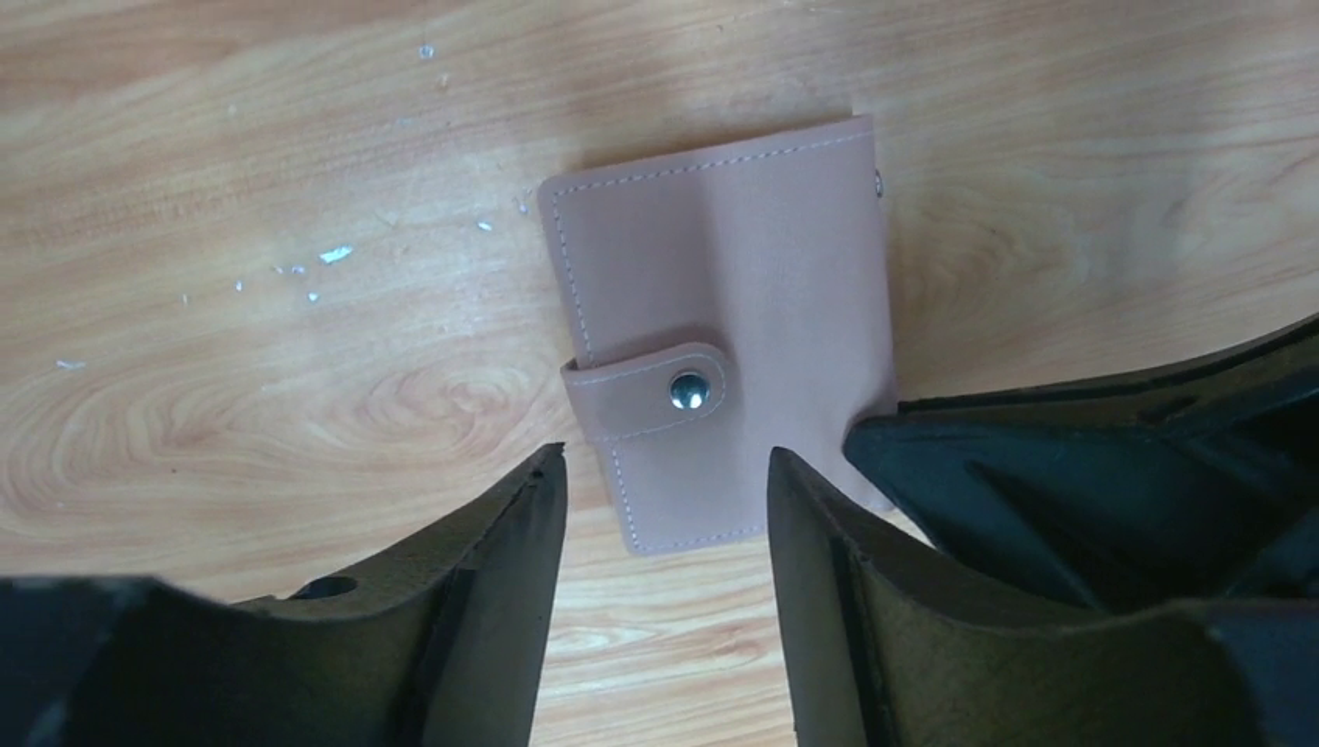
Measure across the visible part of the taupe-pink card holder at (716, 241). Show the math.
True span ~ 8.4 cm
Edges: (564, 373), (889, 310)
Apparent span = sqrt((889 - 564)**2 + (373 - 310)**2) = 331 px
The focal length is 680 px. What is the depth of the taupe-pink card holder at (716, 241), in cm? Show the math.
Distance = focal length * true span / apparent span = 680 * 8.4 / 331 = 17.3 cm
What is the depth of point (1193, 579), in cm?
11.8
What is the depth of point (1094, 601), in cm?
12.7
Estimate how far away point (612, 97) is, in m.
0.156
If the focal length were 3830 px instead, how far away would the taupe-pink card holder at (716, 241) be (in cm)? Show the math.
Distance = focal length * true span / apparent span = 3830 * 8.4 / 331 = 97.2 cm
